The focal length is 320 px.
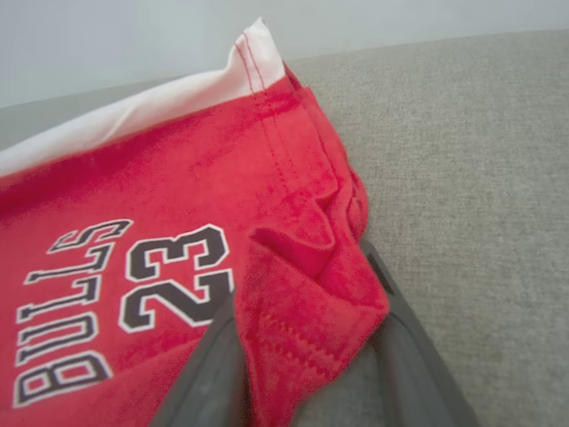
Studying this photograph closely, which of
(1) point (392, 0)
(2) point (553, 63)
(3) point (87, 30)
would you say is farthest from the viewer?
(3) point (87, 30)

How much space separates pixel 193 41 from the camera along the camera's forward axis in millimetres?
368

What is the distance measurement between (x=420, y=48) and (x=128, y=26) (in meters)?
0.346

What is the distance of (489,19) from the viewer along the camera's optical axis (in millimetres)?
262

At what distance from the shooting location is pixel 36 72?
1.533ft

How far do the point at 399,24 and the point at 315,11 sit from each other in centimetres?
8.2

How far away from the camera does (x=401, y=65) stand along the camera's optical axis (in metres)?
0.159

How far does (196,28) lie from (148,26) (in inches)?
2.32

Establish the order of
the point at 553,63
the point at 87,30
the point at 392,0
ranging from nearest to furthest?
the point at 553,63, the point at 392,0, the point at 87,30

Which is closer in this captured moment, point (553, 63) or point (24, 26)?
point (553, 63)

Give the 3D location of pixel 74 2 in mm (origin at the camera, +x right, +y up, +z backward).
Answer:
(-233, 234, -373)

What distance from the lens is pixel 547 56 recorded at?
135mm

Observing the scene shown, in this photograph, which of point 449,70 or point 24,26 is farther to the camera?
point 24,26

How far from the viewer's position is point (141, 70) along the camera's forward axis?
1.368 feet

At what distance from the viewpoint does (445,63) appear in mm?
149

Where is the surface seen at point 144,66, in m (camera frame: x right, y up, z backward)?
(-0.170, 0.180, -0.413)

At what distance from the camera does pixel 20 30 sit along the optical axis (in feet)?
1.386

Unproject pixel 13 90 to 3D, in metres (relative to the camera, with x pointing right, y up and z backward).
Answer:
(-0.399, 0.182, -0.506)

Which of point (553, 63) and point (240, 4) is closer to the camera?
point (553, 63)

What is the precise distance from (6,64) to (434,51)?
57.0 cm

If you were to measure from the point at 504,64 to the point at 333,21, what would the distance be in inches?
8.49

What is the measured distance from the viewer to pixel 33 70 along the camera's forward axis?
46.6 cm

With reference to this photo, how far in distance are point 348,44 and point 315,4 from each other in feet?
0.159
